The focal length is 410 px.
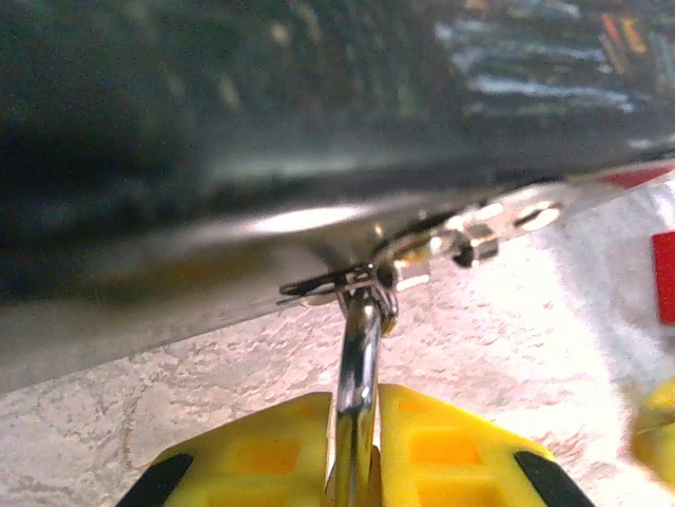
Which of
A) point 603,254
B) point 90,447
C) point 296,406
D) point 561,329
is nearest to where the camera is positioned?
point 296,406

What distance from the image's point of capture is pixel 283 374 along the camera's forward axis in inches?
5.22

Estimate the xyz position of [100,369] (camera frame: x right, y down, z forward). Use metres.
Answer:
(-0.060, 0.030, 0.106)

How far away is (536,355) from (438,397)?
0.236 ft

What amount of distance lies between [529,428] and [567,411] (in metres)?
0.034

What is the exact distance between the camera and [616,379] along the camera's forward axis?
0.246m

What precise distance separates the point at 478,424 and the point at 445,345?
105 mm

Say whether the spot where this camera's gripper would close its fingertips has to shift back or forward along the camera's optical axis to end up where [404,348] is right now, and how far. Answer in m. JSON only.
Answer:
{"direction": "forward", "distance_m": 0.068}

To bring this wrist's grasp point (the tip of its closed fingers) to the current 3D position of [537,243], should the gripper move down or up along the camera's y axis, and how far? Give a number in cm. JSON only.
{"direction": "up", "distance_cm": 4.0}

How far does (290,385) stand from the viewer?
0.133 metres

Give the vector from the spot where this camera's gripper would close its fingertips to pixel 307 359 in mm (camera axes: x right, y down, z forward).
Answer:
(-11, 1, 45)

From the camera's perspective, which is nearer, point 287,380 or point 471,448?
point 471,448

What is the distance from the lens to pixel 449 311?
17.8 cm

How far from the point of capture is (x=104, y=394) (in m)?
0.105

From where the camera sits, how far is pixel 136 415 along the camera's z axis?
0.355ft

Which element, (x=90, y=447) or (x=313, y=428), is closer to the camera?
(x=313, y=428)

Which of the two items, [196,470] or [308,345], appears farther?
[308,345]

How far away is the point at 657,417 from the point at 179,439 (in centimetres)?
11.9

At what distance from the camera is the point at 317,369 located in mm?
139

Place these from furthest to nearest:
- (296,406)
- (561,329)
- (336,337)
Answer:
(561,329)
(336,337)
(296,406)

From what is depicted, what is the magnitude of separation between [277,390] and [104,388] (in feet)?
0.161

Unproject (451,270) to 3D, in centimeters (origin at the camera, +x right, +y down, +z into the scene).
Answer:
(5.2, 0.8, 18.3)

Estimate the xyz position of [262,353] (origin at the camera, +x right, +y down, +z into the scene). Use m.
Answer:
(-0.023, 0.031, 0.130)

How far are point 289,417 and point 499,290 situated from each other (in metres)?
0.152

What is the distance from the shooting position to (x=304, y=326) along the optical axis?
139 mm

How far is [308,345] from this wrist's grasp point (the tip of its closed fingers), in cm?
4.7

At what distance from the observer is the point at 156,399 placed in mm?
112
